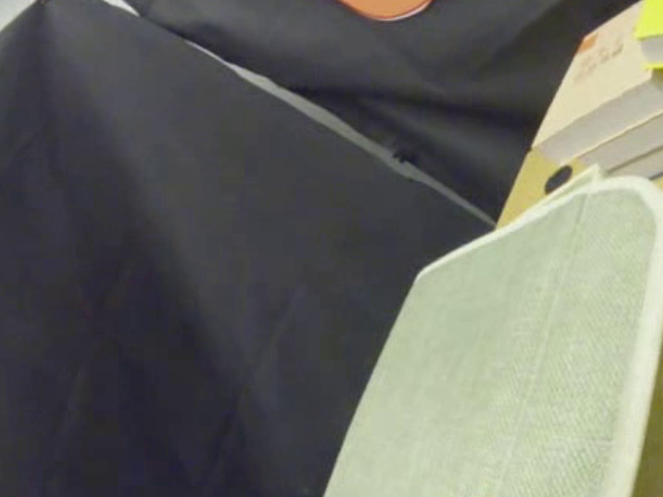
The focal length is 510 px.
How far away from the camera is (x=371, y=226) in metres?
1.055

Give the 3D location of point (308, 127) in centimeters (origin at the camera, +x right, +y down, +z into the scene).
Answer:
(-6.5, -28.5, 104.9)

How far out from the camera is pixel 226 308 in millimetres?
1019

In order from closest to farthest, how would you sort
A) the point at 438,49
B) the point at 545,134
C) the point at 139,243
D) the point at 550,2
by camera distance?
the point at 545,134 < the point at 550,2 < the point at 438,49 < the point at 139,243

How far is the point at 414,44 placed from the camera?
82.4 centimetres

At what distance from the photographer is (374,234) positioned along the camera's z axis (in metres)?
1.055

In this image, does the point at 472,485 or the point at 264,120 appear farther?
the point at 264,120

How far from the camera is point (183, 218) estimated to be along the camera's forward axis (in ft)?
3.312

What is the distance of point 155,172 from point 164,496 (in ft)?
2.499

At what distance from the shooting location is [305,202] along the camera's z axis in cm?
104.4

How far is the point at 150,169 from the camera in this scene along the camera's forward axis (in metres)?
1.001

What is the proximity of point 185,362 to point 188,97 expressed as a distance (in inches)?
23.82

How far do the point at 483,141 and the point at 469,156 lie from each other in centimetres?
6.0

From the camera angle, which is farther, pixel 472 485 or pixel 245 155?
pixel 245 155

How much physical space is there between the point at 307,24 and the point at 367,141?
0.340 m

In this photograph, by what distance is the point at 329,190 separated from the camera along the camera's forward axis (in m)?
1.049

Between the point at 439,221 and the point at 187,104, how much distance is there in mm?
634

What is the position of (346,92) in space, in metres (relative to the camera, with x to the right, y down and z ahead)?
(0.005, -0.356, 0.995)

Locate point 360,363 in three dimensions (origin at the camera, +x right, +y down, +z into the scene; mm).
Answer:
(54, 270, 1041)

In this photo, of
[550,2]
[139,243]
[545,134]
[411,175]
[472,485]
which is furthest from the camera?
[411,175]

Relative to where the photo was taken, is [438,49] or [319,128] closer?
[438,49]

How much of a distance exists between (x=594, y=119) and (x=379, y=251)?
66.9cm

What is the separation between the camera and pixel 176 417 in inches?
39.32
